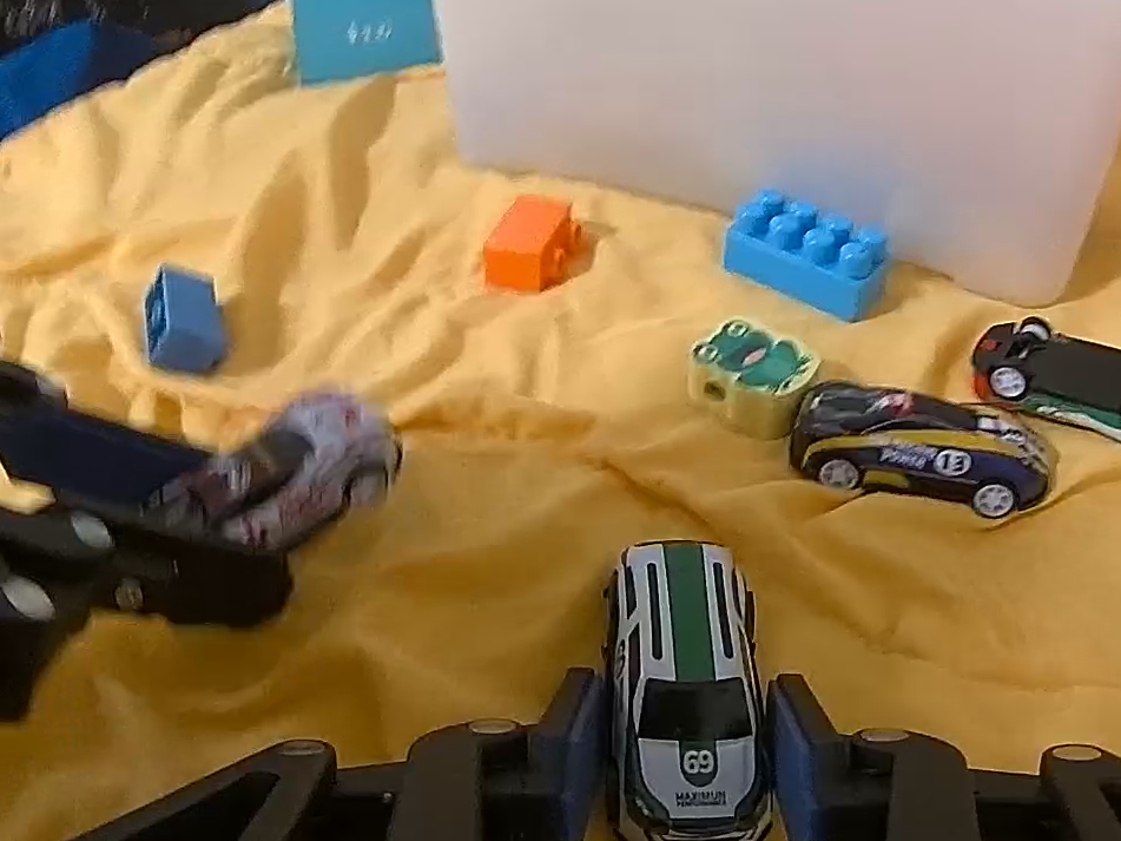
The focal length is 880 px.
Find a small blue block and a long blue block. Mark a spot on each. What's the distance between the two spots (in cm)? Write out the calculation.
Small blue block: pixel (184, 316), depth ≈ 21.5 cm
Long blue block: pixel (806, 256), depth ≈ 25.1 cm
Gap in the image plane ≈ 17.8 cm
Depth gap = 25.1 - 21.5 = 3.6 cm
Total distance = sqrt(gap in the image plane^2 + depth gap^2) = sqrt(17.8^2 + 3.6^2) = 18.2 cm
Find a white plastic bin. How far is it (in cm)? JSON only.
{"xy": [791, 48], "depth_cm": 23.4}
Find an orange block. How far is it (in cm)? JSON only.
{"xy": [526, 243], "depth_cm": 25.4}
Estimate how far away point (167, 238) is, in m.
0.265
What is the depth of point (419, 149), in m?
0.317
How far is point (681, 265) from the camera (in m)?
0.269
